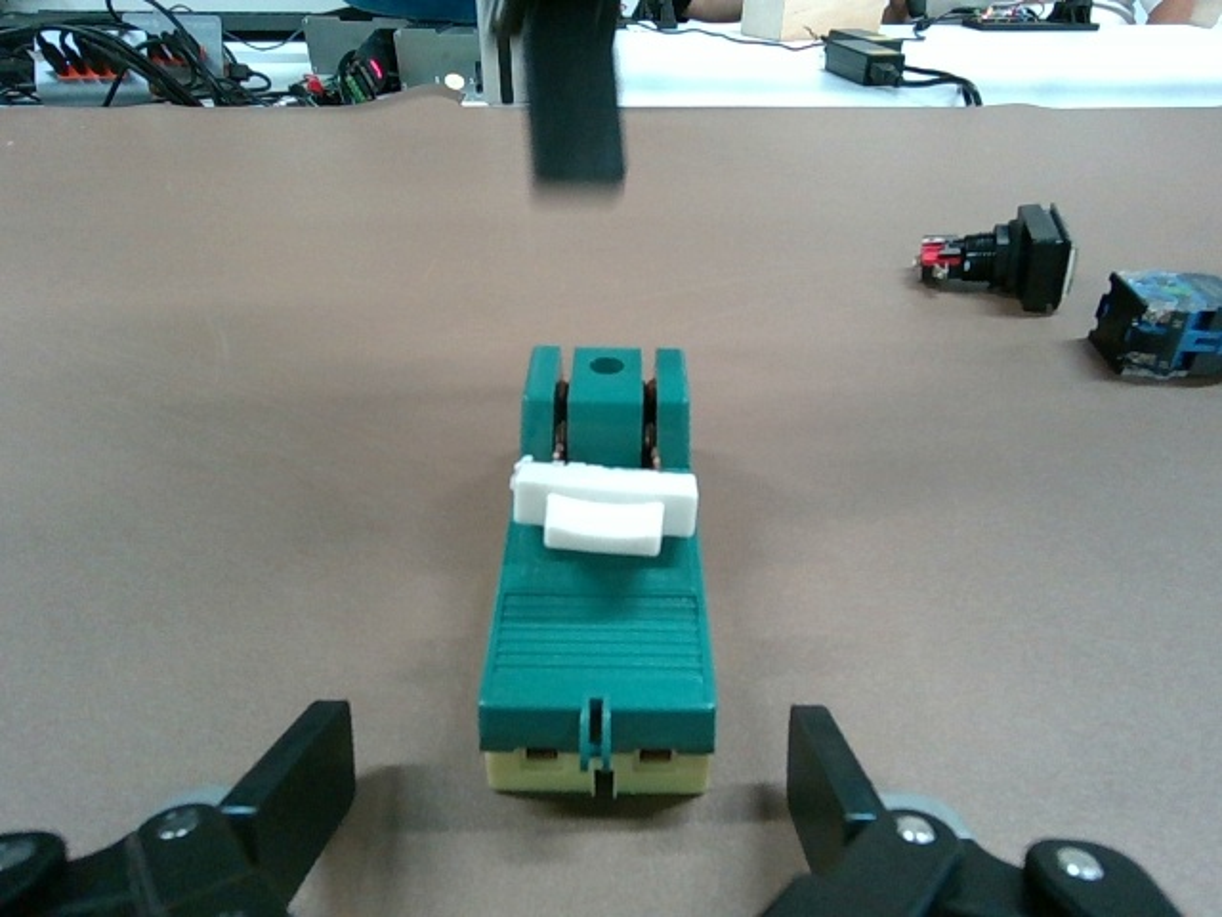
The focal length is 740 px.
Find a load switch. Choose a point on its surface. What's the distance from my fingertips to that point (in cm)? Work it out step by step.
Where the fingertips would meet: pixel (570, 746), depth ≈ 16.4 cm
Load switch: pixel (600, 574), depth ≈ 15.4 cm
Forward = object depth - fingertip depth = 15.4 - 16.4 = -1.0 cm
Right of the fingertips ≈ 0.7 cm
Down from the fingertips ≈ -4.0 cm
Straight-line distance = √(forward² + right² + down²) = √((-1.0)² + 0.7² + (-4.0)²) = 4.2 cm
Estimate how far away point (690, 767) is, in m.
0.139
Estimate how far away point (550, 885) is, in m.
0.133
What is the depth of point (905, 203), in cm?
44.8
